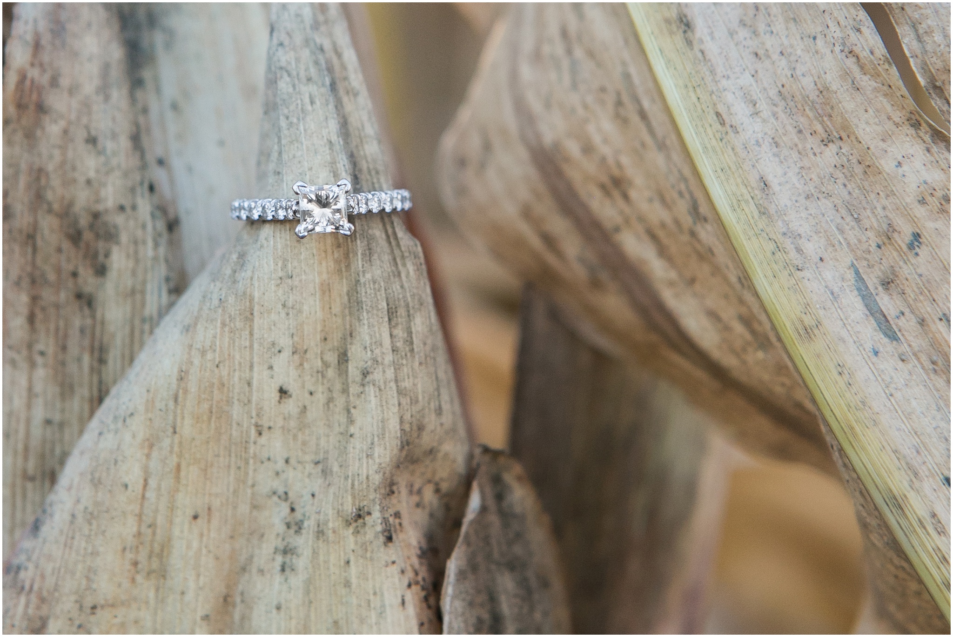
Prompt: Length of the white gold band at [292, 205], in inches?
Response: 0.8 in, roughly.

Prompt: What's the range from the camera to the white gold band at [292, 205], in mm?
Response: The camera is 94 mm from the white gold band at [292, 205].

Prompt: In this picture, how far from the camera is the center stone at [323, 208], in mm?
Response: About 94 mm.

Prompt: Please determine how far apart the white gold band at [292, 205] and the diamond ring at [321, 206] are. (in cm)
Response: Straight line: 0.3 cm.

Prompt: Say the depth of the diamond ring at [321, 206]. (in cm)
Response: 9.4 cm, roughly.

